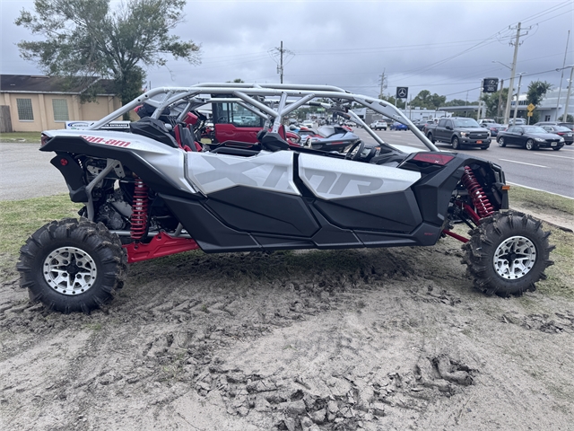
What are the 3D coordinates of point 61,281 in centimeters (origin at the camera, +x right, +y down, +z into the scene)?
(-190, 56, 389)

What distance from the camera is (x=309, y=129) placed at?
921 inches

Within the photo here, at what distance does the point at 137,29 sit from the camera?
3472 cm

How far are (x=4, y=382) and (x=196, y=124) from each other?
4.78 metres

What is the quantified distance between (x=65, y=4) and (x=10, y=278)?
3555cm

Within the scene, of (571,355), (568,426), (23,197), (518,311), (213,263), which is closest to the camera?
(568,426)

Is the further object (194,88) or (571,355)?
(194,88)

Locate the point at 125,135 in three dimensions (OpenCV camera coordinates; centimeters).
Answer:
(-143, -71, 407)

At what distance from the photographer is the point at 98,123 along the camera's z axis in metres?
4.32

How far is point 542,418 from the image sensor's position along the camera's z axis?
2.66 meters

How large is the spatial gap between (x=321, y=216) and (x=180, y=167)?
1319 millimetres

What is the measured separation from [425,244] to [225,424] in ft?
8.57

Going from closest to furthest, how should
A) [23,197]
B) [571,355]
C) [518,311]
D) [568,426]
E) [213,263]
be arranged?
[568,426]
[571,355]
[518,311]
[213,263]
[23,197]

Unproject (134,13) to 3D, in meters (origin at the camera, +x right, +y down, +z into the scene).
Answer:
(-11.49, -15.20, 34.69)

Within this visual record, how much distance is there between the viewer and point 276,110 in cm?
427

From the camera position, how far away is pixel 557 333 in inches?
144

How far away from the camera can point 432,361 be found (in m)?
3.20

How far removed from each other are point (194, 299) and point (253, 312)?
24.2 inches

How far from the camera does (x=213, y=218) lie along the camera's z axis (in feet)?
13.4

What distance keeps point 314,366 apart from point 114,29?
3695 cm

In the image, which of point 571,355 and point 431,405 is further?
point 571,355

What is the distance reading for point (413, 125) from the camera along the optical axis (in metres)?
4.37

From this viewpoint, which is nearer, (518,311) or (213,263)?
(518,311)
